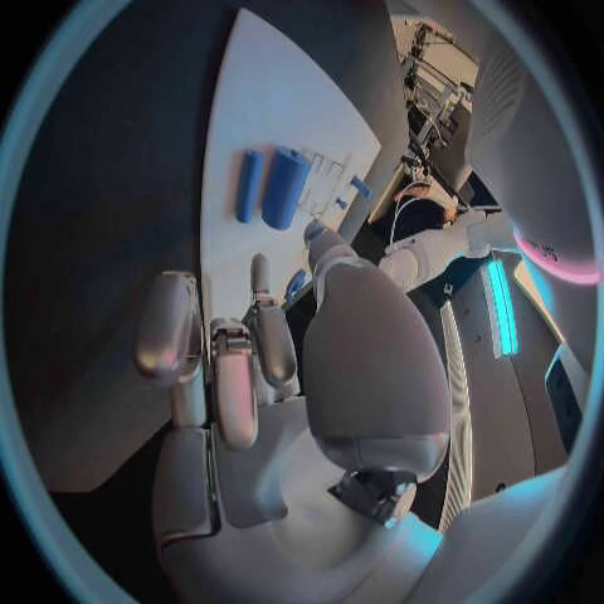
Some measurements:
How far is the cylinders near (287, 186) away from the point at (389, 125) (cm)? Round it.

Around 34 cm, point to point.

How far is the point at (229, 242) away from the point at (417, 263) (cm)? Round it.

Around 43 cm, point to point.

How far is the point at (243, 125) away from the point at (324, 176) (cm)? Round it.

Around 12 cm, point to point.

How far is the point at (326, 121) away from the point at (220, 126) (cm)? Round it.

Around 12 cm, point to point.

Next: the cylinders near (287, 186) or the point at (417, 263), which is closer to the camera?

The cylinders near (287, 186).

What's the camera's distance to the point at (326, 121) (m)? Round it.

I'd estimate 0.14 m.

